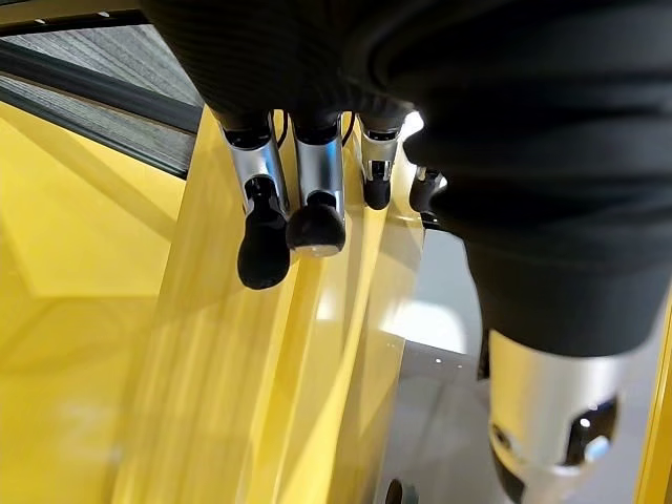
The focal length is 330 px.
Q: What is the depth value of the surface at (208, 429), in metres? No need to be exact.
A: 0.14m
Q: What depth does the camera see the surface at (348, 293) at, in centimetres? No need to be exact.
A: 17cm
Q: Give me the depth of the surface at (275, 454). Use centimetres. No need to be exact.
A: 13cm
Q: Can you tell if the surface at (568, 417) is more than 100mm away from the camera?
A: no
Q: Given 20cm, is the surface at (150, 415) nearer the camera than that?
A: yes
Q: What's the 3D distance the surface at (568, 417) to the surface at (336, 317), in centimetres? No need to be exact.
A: 11cm
